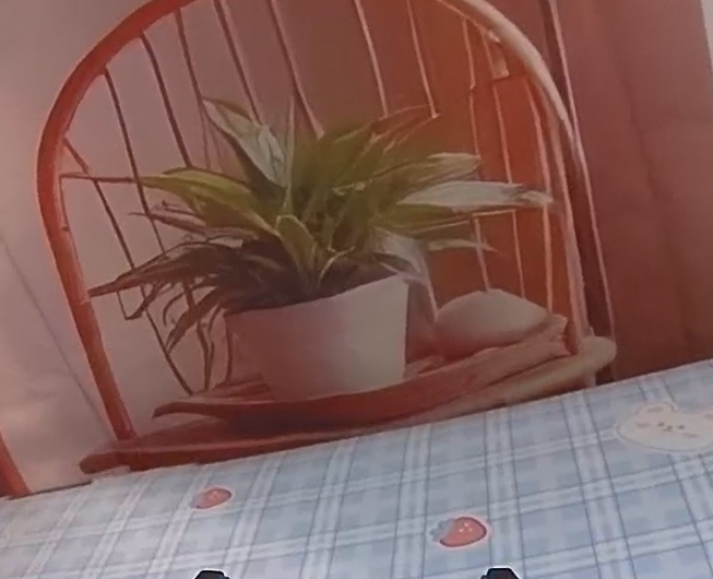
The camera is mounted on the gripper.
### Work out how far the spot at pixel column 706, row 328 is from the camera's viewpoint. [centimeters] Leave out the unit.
63.9

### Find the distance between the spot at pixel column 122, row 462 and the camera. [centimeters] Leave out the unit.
72.1

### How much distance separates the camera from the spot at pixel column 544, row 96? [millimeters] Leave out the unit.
571

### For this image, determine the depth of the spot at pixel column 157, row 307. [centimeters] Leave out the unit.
65.6

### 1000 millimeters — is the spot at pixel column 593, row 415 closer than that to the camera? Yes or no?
Yes.

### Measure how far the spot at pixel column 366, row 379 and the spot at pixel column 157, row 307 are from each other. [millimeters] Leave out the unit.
180

